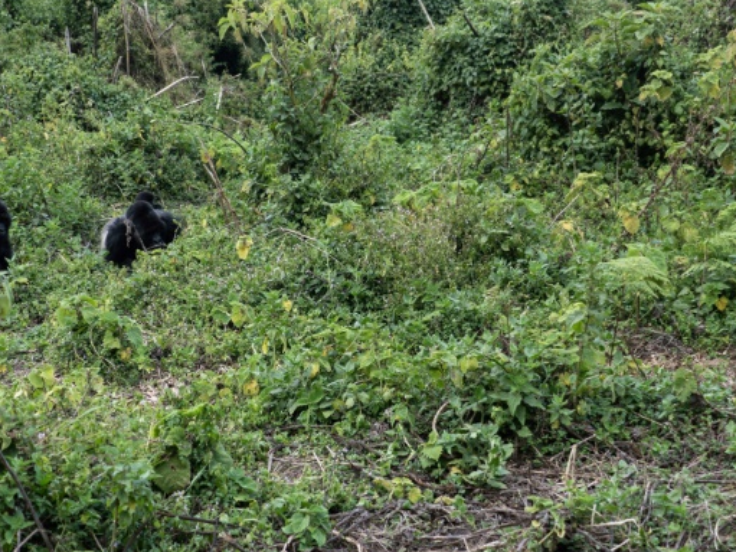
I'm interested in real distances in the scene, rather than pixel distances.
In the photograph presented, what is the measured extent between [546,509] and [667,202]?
397 centimetres

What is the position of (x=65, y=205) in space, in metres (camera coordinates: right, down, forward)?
(-2.76, -0.66, 8.93)

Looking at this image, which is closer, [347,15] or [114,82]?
[347,15]

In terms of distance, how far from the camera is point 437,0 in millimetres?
17153

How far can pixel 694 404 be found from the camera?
14.3 ft

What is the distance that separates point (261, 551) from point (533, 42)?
9163 mm

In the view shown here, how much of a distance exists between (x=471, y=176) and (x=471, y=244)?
2.22m

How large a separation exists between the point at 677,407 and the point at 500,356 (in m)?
0.91

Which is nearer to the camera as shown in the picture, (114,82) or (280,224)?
(280,224)

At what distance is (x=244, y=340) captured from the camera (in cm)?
556

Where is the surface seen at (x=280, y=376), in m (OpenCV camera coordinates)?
(-0.43, 0.51, 4.76)

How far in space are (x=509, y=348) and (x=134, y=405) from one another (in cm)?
188

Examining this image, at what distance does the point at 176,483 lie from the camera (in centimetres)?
375

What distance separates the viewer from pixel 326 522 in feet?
11.8

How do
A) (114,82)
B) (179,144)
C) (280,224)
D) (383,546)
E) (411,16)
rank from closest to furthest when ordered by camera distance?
(383,546)
(280,224)
(179,144)
(114,82)
(411,16)

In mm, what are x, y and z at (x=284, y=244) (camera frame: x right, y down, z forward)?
(-620, -243, 7159)

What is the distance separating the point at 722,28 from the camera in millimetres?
12448

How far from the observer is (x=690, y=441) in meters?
4.05

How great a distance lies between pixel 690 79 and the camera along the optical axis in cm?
859

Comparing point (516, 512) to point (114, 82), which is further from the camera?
point (114, 82)

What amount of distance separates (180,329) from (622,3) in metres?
14.9

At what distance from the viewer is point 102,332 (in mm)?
5636

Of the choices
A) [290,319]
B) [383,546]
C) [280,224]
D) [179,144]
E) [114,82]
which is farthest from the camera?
[114,82]
